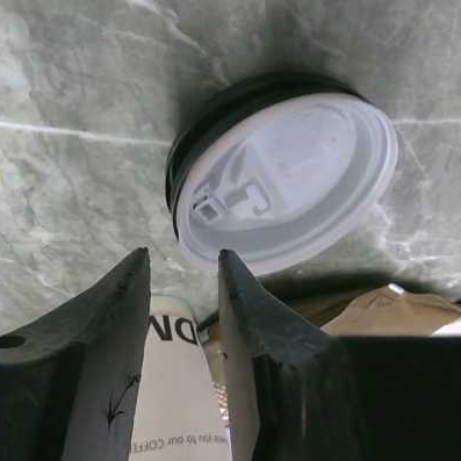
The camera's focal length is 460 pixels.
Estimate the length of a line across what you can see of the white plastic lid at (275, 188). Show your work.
True size ≈ 9.0 cm
Opposite edges: (180, 243), (390, 123)
Size in the image = √((390 − 180)² + (243 − 123)²) = 242 px
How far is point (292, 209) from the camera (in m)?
0.201
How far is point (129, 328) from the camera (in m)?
0.113
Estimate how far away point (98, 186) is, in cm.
20.3
